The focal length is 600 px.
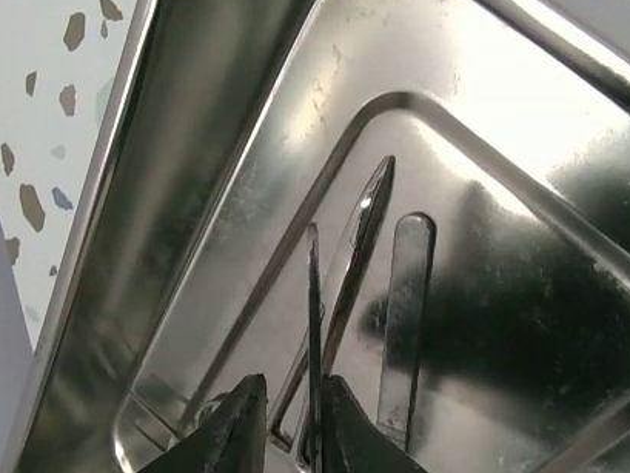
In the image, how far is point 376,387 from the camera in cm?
16.3

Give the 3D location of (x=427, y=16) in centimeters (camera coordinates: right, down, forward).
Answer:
(2.4, -4.7, 13.3)

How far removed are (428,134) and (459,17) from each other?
0.03 meters

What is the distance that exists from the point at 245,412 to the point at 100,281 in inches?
3.27

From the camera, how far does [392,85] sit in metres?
0.14

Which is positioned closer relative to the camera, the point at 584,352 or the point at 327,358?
the point at 584,352

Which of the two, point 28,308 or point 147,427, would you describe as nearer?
point 147,427

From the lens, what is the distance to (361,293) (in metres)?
0.16

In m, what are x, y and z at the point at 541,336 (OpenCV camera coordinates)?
(0.052, 0.023, 0.134)

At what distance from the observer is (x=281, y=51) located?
15.3cm

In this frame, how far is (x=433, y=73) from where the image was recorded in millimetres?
135

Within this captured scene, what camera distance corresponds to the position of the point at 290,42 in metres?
0.15

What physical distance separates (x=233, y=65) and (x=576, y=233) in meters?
0.09

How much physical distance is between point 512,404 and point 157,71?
11.1cm

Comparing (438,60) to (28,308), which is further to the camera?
(28,308)

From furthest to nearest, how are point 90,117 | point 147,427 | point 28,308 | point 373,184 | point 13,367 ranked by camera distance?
point 13,367, point 28,308, point 147,427, point 90,117, point 373,184

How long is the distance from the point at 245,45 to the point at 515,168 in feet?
0.23

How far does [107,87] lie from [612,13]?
0.15m

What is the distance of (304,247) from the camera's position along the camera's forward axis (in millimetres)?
165

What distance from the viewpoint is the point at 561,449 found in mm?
138

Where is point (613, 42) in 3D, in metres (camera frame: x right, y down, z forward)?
(0.057, -0.037, 0.114)

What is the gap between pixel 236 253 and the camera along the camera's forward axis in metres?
0.18

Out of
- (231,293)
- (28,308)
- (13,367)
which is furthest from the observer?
(13,367)
